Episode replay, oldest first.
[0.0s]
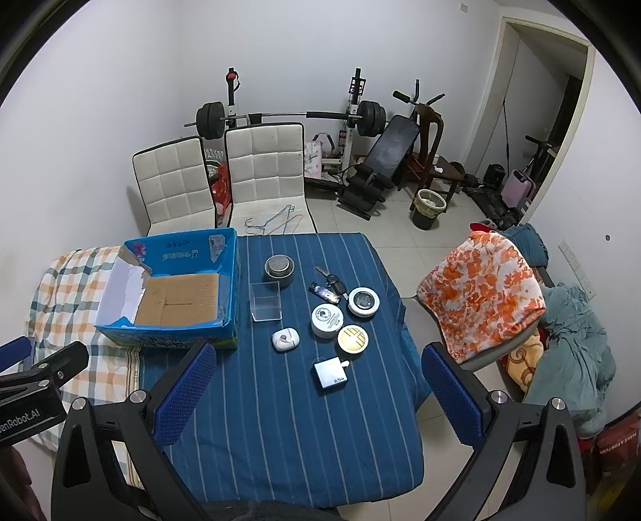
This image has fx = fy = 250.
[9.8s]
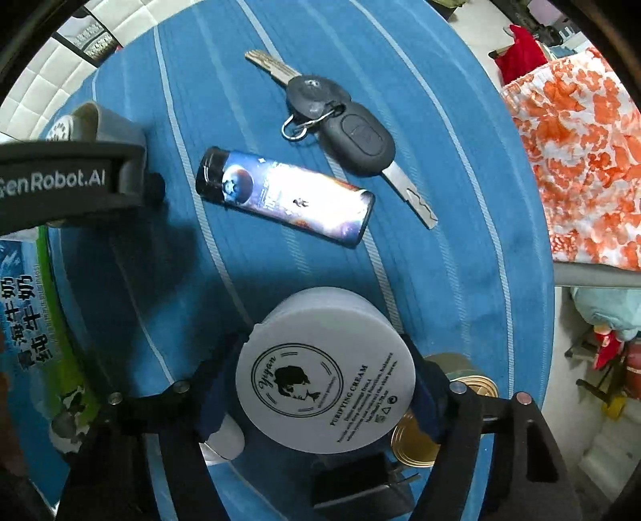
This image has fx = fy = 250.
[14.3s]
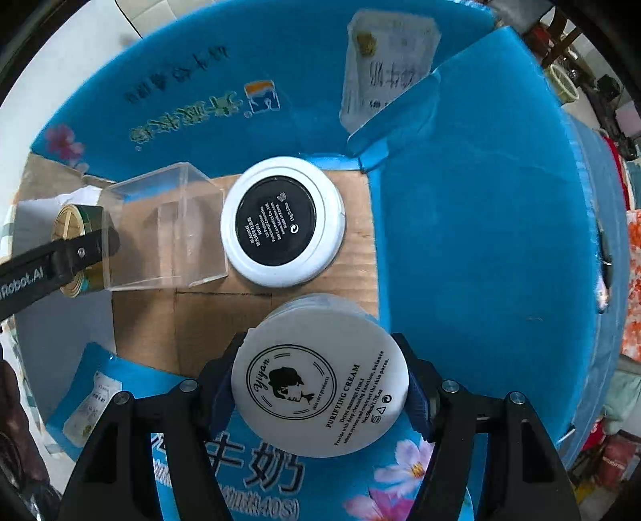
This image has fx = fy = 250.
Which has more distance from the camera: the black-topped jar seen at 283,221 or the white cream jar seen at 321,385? The black-topped jar.
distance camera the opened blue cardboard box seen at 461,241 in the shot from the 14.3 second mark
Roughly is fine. Approximately 10 cm.
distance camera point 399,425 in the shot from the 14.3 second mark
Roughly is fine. Approximately 12 cm.
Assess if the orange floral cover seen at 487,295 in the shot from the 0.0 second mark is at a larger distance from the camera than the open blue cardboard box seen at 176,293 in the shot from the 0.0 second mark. Yes.
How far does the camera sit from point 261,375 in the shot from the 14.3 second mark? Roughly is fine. Approximately 8 cm.
